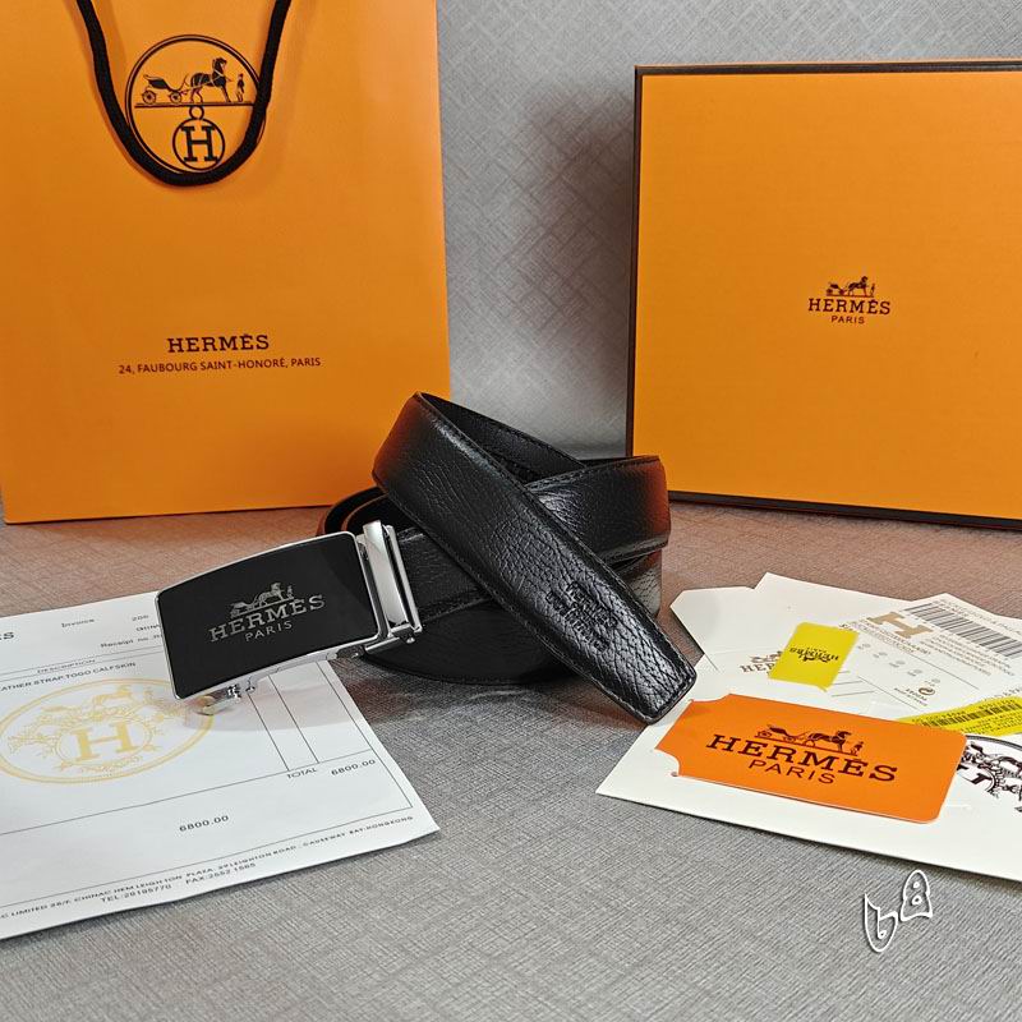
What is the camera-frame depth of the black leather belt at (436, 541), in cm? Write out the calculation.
Opposite edges: (164, 651), (696, 673)
Real size across the line of sight ≈ 19.3 cm
Size in pixels = √((696 - 164)² + (673 - 651)²) = 532 px
Focal length ≈ 1260 px
Depth = focal length × real size / size in pixels = 1260 × 19.3 / 532 = 45.7 cm
